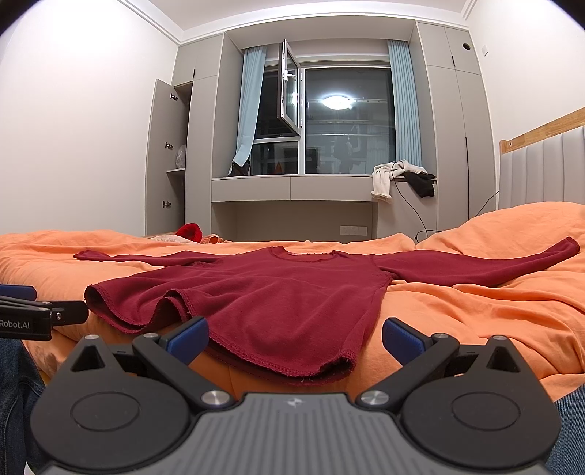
What's the depth to the spot at (324, 91)? Answer in a sentence.
Seen from the camera, the spot at (324, 91) lies at a depth of 267 cm.
Estimate the camera's range to the spot at (359, 217). Answer in a sentence.
The spot at (359, 217) is at a depth of 251 cm.
From this vantage point, how far off is the spot at (446, 248)? Answer in a sentence.
Judging by eye, the spot at (446, 248) is 63 cm from the camera.
What is the direct line distance between the spot at (370, 261) and the spot at (446, 248)? Answer in a sentence.
Taking depth into account, the spot at (370, 261) and the spot at (446, 248) are 22 cm apart.
